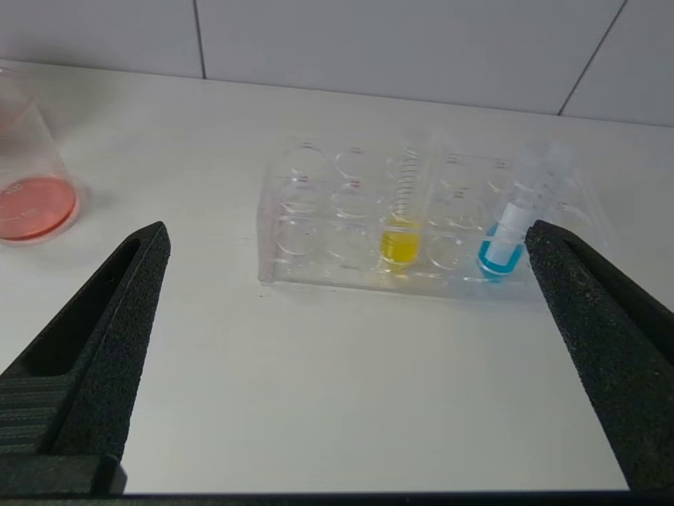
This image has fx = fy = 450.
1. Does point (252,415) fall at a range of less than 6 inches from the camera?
No
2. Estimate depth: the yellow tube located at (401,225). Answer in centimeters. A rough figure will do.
About 33 centimeters
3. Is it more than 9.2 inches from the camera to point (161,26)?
Yes
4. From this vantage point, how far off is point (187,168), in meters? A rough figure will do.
About 0.41 meters
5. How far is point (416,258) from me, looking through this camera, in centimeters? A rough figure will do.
About 36 centimeters
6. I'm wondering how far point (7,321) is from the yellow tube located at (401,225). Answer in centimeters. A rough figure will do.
About 29 centimeters
